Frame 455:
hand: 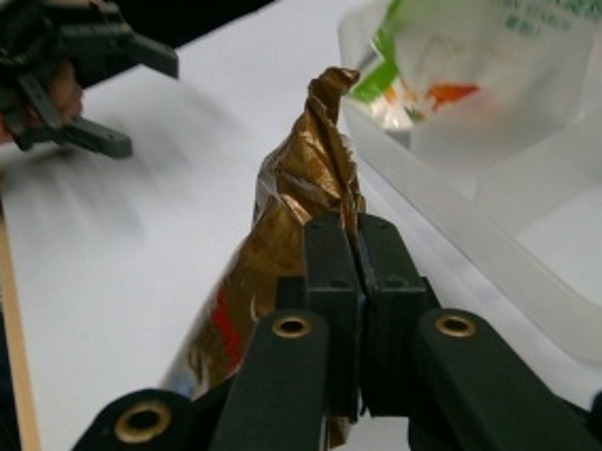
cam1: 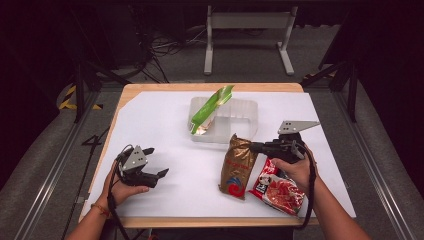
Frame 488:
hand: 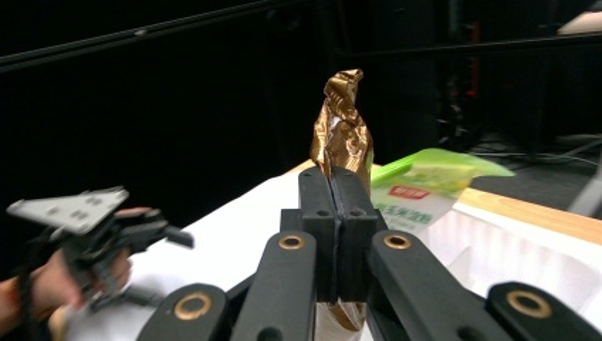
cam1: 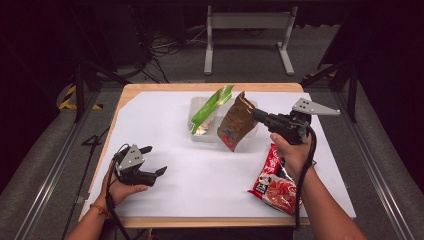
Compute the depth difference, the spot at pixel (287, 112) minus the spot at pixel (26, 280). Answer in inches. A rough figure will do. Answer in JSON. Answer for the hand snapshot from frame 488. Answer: {"estimate_in": 46}
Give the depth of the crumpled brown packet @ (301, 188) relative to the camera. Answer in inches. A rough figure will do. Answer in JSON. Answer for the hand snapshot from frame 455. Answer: {"estimate_in": 5}
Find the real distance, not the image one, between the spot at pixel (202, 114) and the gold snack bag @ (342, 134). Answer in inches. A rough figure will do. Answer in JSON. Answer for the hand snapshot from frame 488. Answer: {"estimate_in": 48}
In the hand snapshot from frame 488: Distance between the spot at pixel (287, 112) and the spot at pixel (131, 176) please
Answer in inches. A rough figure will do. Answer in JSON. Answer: {"estimate_in": 29}
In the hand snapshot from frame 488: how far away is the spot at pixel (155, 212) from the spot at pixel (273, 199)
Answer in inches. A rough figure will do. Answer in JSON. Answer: {"estimate_in": 9}
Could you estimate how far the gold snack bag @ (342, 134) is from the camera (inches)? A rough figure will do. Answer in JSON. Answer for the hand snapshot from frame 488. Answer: {"estimate_in": 5}
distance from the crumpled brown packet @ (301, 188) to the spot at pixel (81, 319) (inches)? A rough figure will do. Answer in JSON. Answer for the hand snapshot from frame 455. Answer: {"estimate_in": 9}
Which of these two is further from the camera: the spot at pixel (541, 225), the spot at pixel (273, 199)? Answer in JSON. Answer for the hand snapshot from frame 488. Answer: {"estimate": "spot at pixel (273, 199)"}
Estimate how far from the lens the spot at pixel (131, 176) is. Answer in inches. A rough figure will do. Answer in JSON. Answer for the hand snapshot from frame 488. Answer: {"estimate_in": 44}
